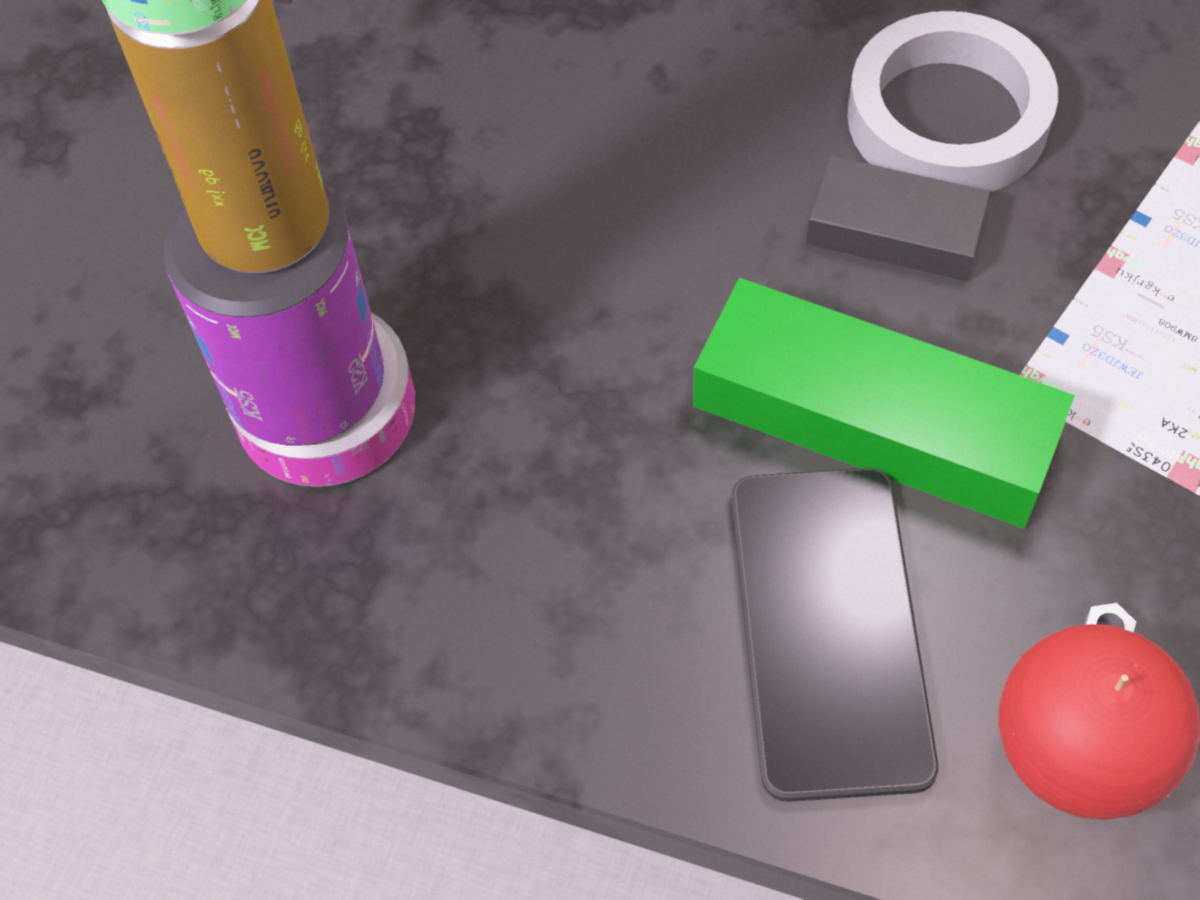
[INFO] dist the block @ <881, 401> to the phone @ <831, 637>: 0.109 meters.
[INFO] the block @ <881, 401> distance from lens: 0.754 meters.
[INFO] the phone @ <831, 637> z-depth: 0.726 meters.
[INFO] the can @ <233, 137> depth (from camera): 0.591 meters.
[INFO] depth at point <1158, 224>: 0.839 meters.
[INFO] camera-to-point <885, 643> distance: 0.724 meters.
[INFO] point <1119, 511> camera distance: 0.761 meters.
